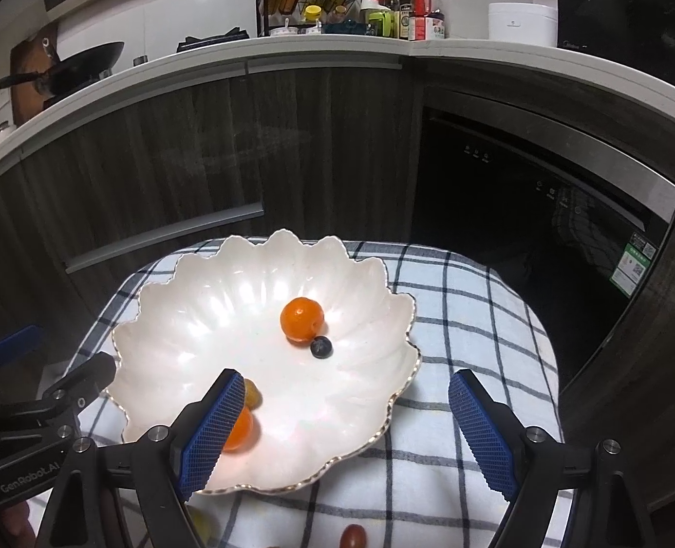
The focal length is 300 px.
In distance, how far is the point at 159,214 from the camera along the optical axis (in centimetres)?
61.6

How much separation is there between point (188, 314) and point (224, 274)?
6.5 cm

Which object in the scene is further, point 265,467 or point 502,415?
point 265,467

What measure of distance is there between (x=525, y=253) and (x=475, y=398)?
49.7cm

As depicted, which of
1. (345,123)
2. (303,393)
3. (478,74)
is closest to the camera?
(303,393)

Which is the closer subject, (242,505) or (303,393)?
(242,505)

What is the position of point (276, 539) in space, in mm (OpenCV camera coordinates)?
(-48, 197, 155)

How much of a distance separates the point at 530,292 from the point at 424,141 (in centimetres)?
43.8

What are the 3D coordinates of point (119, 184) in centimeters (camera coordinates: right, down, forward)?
(-49.8, -21.1, 53.1)

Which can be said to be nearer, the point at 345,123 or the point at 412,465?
the point at 412,465

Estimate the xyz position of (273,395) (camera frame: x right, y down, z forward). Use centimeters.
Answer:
(-5.9, 11.1, 25.5)

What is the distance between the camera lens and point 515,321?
1.014ft

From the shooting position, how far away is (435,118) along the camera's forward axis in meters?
0.607

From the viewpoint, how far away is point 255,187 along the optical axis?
26.41 inches

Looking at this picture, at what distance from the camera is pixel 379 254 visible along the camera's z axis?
1.380 ft

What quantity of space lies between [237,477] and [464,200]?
0.637 meters

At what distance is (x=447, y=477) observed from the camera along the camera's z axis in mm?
188

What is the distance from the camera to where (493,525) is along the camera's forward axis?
0.473ft

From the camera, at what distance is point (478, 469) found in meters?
0.188

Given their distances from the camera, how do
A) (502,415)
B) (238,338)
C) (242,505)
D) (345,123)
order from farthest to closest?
(345,123) > (238,338) > (242,505) > (502,415)

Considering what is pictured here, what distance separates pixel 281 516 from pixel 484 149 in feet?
2.071

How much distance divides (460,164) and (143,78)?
687 millimetres

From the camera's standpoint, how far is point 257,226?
0.735 m
